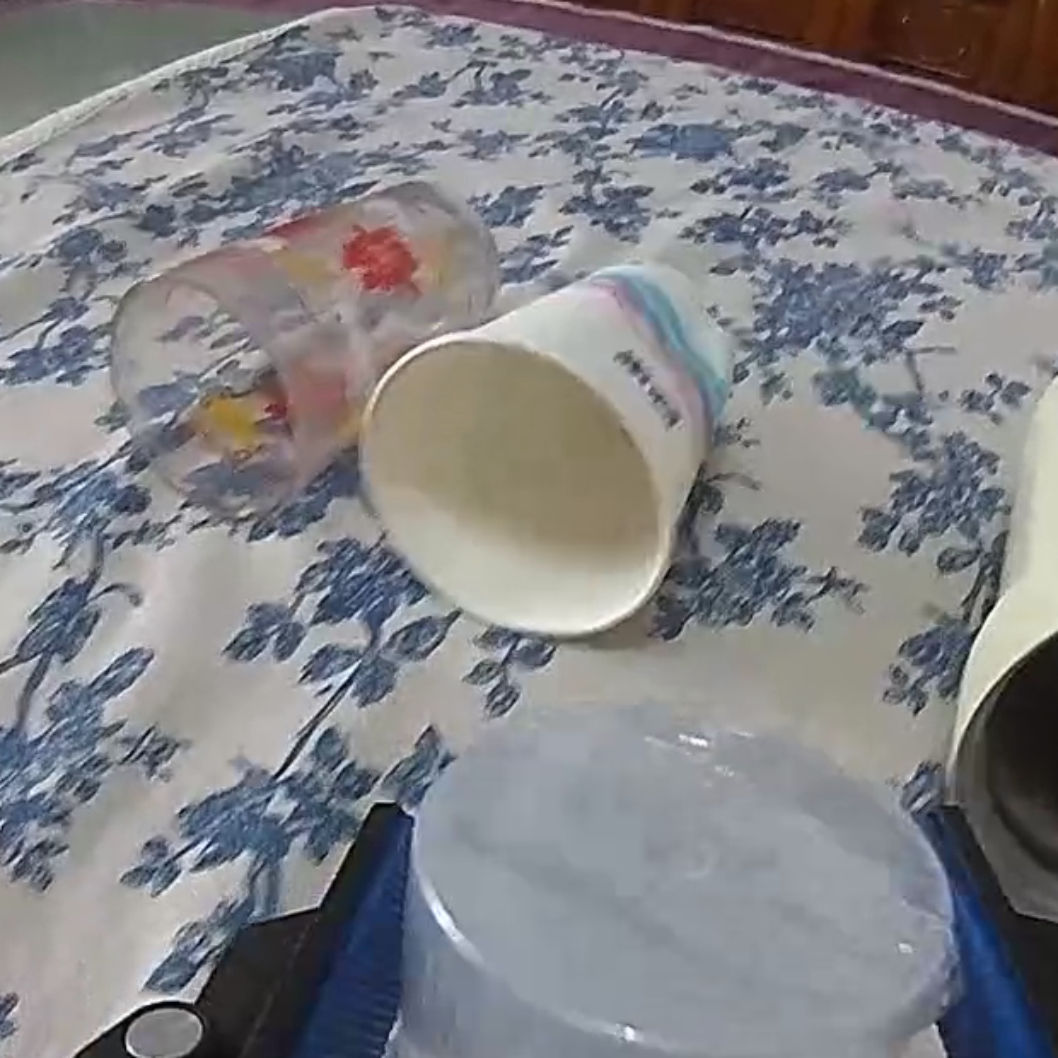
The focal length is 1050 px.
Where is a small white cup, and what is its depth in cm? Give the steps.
Position in the image: (533, 449)
Edges: (505, 315), (628, 616)
Size in pixels = √((628 - 505)² + (616 - 315)²) = 325 px
Real size ≈ 6.8 cm
Distance = focal length × real size / size in pixels = 1050 × 6.8 / 325 = 22.0 cm
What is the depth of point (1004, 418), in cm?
33.0
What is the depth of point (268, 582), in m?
0.236
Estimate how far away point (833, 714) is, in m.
0.227
